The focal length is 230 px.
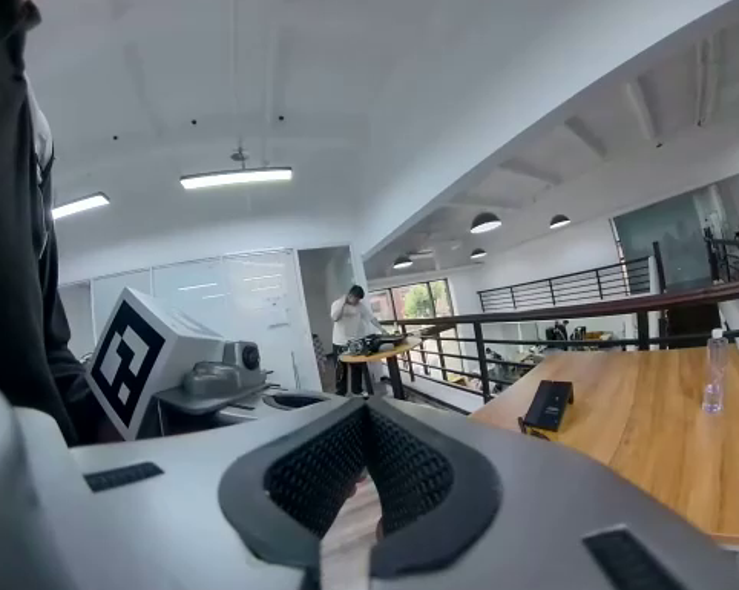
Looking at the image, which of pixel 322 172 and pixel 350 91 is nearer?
pixel 350 91

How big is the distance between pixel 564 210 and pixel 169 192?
8.666 metres

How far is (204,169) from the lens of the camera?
104.38 inches

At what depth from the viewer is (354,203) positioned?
153.49 inches

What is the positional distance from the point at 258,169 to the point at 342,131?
1429 millimetres

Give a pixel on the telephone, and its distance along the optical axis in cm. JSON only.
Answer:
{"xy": [545, 408], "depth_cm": 61.5}

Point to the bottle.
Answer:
[713, 373]

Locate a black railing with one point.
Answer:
[569, 324]

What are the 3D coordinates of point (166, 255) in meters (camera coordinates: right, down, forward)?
(-2.930, -0.552, 2.684)

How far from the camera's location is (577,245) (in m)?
4.944

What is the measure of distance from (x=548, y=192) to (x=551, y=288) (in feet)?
9.044

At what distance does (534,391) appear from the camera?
0.831 meters

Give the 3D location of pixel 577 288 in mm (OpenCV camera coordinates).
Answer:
(5689, -122, 5109)

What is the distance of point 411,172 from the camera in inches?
91.80

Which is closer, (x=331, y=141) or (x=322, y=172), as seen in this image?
(x=331, y=141)

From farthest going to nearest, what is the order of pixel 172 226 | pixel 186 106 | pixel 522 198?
pixel 522 198
pixel 172 226
pixel 186 106

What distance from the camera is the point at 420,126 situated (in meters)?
2.029

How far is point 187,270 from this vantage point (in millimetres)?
2805

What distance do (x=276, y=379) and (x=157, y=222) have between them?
2.948 m

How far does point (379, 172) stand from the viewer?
2.961 meters
